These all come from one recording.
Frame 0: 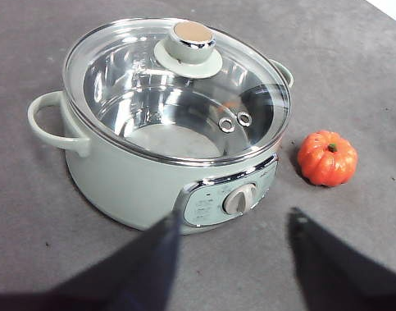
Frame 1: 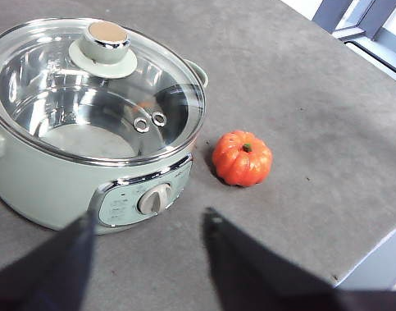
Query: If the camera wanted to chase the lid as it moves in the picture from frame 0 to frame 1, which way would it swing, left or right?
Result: Left.
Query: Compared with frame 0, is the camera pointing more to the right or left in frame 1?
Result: Right.
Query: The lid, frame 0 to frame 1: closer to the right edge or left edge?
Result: Left edge.
